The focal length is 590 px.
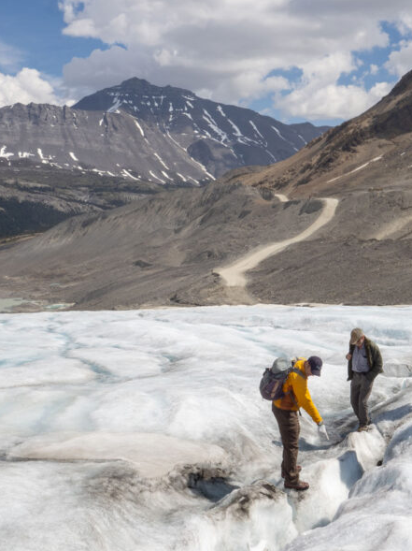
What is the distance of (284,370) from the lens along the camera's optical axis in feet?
23.3

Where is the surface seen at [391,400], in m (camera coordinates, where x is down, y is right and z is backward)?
(2.27, 3.37, -10.41)

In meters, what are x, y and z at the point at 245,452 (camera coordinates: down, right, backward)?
(2.70, 0.60, -8.95)

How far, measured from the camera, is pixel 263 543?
6.70 m

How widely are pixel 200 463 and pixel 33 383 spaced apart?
4600mm

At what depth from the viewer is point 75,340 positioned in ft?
57.0

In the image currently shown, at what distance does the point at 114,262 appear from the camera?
64082mm

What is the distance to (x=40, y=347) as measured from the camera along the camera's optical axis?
16.3 metres

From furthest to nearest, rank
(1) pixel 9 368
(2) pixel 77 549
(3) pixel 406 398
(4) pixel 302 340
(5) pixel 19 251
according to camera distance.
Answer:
(5) pixel 19 251
(4) pixel 302 340
(1) pixel 9 368
(3) pixel 406 398
(2) pixel 77 549

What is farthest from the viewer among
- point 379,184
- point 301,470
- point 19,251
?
point 19,251

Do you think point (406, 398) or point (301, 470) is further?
point (406, 398)

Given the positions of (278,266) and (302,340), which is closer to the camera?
(302,340)

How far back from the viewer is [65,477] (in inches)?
277

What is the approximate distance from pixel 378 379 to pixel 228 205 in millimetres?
55610

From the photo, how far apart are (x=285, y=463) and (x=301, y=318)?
13538mm

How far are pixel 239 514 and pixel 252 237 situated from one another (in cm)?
4840

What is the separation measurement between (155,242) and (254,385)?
54.7 metres

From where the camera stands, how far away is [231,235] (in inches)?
2197

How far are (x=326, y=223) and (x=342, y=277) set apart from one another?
17.2 m

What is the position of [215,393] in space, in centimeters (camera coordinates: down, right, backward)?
(212, 18, -1060)

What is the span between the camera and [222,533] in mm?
6486

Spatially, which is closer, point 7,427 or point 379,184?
point 7,427

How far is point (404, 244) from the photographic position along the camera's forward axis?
3887 cm
